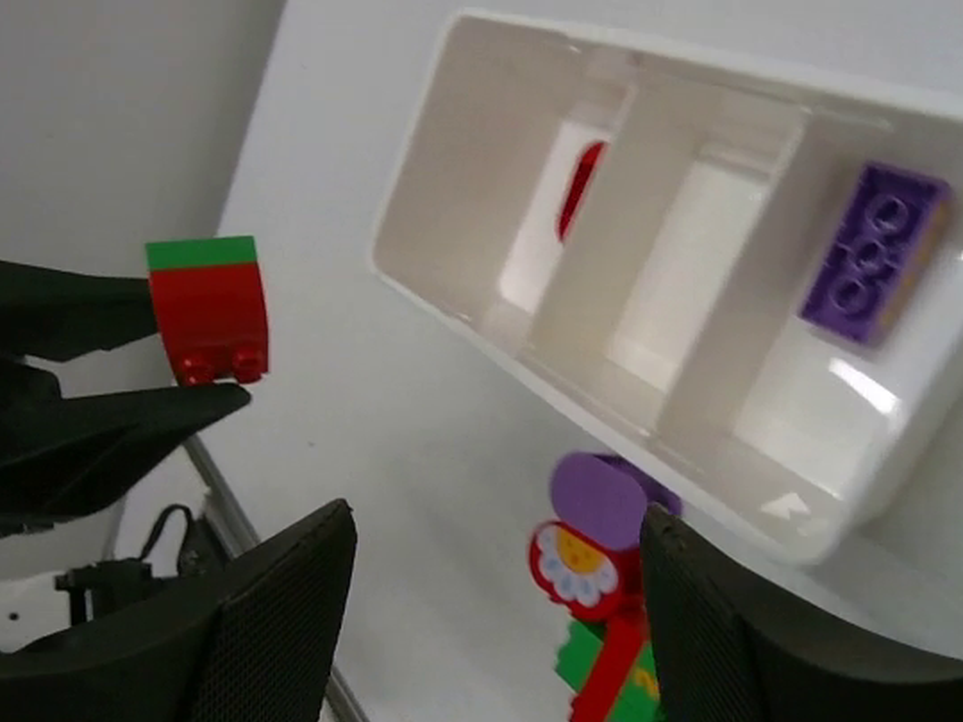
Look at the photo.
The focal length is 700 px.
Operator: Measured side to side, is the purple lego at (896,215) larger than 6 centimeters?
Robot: no
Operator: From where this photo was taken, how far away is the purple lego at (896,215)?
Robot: roughly 26.4 centimeters
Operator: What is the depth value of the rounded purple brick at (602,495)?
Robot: roughly 34.6 centimeters
